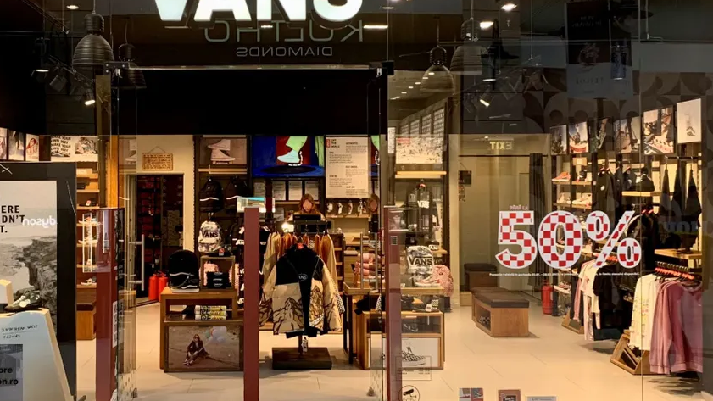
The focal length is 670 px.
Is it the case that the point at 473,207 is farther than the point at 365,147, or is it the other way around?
the point at 365,147

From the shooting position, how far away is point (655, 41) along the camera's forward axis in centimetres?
506

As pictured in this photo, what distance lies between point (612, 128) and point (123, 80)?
3732 millimetres

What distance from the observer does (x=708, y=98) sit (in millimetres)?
5115

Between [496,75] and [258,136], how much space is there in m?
4.81

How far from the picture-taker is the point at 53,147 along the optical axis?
4.93 metres

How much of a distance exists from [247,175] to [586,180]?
5.15 metres

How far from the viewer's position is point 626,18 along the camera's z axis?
5.05 metres

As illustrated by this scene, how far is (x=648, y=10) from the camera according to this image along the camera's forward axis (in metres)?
5.04

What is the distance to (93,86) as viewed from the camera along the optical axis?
4.83m

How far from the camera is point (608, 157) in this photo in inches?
205

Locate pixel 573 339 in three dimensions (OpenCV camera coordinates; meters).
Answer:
(1.61, 1.04, 5.22)

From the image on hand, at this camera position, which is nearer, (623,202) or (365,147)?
(623,202)

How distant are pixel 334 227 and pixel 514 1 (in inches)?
197

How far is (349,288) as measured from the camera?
676 cm

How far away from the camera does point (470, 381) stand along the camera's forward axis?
195 inches

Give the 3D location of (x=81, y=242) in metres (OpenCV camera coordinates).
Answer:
(-2.00, 0.30, 4.76)

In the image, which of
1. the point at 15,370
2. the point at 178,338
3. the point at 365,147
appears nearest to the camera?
the point at 15,370

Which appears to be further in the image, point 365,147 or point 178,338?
point 365,147

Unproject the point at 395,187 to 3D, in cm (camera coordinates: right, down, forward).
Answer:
(28, -10, 501)

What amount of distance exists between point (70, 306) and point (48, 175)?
959 mm

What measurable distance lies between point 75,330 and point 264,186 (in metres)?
4.67

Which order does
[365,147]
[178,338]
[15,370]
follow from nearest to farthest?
[15,370] < [178,338] < [365,147]
